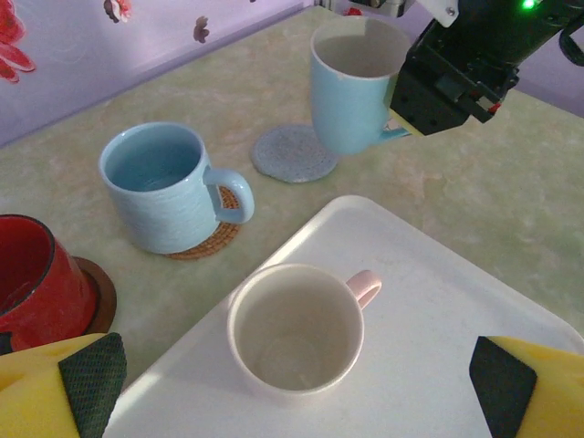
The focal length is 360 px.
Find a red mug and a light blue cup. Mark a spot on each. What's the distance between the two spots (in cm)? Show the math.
Red mug: pixel (47, 297), depth ≈ 24.0 cm
Light blue cup: pixel (151, 178), depth ≈ 37.1 cm
Gap across the image ≈ 9.6 cm
Depth gap = 37.1 - 24.0 = 13.1 cm
Straight-line distance = √(gap across the image² + depth gap²) = √(9.6² + 13.1²) = 16.2 cm
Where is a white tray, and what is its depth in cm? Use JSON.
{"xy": [408, 388], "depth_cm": 28.7}
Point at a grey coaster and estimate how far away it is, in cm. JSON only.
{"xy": [288, 154], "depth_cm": 44.3}
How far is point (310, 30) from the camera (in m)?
0.66
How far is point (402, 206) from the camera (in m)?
0.41
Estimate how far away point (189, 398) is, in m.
0.28
